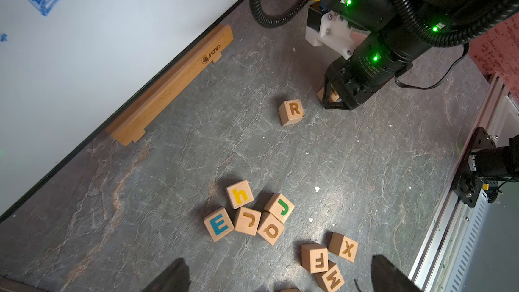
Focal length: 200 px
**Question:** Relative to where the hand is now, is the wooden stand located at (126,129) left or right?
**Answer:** Left

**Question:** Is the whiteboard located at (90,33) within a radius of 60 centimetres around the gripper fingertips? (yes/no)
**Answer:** Yes

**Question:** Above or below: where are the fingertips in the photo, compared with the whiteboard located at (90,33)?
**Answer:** Below

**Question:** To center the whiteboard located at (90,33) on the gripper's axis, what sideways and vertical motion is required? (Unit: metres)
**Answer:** Left: 0.159 metres; up: 0.096 metres

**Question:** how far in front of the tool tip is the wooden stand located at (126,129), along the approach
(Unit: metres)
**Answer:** Around 0.138 metres

